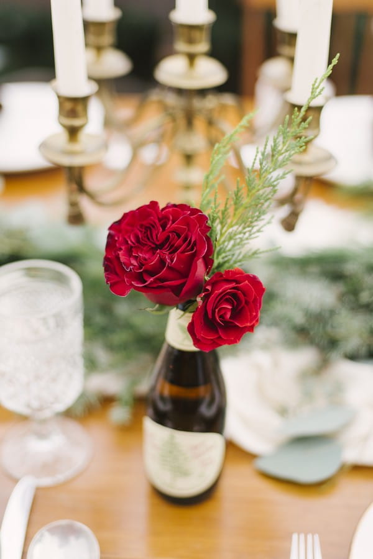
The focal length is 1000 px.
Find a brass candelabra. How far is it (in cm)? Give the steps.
Position in the image: (186, 105)
Edges: (180, 197), (210, 10)
Span in the image = √((210 - 180)² + (197 - 10)²) = 189 px
Physical span ≈ 18.7 cm
Depth = focal length · physical span / span in the image = 1000 · 18.7 / 189 = 98.9 cm
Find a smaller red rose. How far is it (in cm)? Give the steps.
Position in the image: (226, 309)
Edges: (198, 348), (252, 274)
Span in the image = √((252 - 198)² + (348 - 274)²) = 92 px
Physical span ≈ 6.6 cm
Depth = focal length · physical span / span in the image = 1000 · 6.6 / 92 = 71.7 cm
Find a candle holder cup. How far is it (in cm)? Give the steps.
Position in the image: (74, 147)
Edges: (75, 224), (89, 80)
Span in the image = √((89 - 75)² + (224 - 80)²) = 145 px
Physical span ≈ 12.2 cm
Depth = focal length · physical span / span in the image = 1000 · 12.2 / 145 = 84.1 cm
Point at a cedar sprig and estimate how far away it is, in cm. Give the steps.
Position in the image: (255, 187)
Edges: (212, 272), (337, 54)
Span in the image = √((337 - 212)² + (272 - 54)²) = 251 px
Physical span ≈ 19.1 cm
Depth = focal length · physical span / span in the image = 1000 · 19.1 / 251 = 76.1 cm
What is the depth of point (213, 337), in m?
0.722
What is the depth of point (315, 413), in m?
0.948
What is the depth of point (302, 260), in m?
1.076
